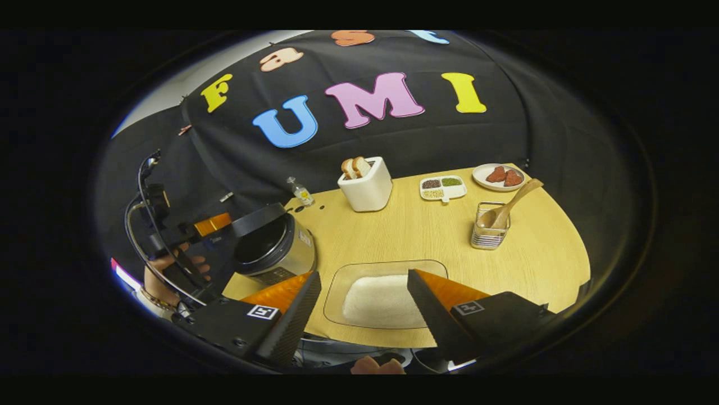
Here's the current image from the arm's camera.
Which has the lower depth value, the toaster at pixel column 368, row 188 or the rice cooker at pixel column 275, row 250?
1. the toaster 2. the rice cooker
2
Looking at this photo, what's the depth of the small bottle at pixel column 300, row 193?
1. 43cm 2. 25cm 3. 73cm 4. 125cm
3
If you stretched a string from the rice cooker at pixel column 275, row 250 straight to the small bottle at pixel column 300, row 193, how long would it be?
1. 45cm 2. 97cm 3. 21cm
1
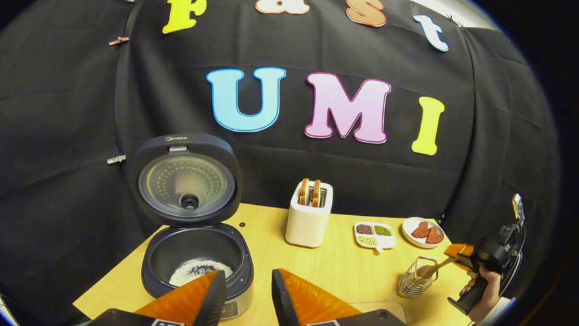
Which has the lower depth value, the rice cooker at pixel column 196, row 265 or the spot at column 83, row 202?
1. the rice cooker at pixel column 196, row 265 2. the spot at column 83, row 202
1
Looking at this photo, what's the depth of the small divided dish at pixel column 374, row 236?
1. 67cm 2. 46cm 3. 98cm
1
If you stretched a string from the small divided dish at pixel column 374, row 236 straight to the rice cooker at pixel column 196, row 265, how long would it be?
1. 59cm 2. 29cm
1
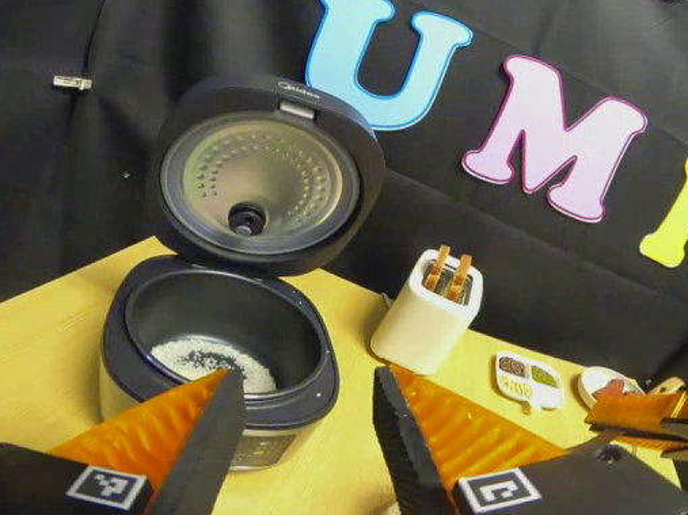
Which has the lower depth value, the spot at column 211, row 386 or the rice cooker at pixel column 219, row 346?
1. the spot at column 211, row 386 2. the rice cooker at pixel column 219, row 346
1
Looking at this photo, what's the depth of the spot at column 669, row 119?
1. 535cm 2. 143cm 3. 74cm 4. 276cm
3
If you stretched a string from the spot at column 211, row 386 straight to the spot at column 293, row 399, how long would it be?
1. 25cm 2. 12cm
1
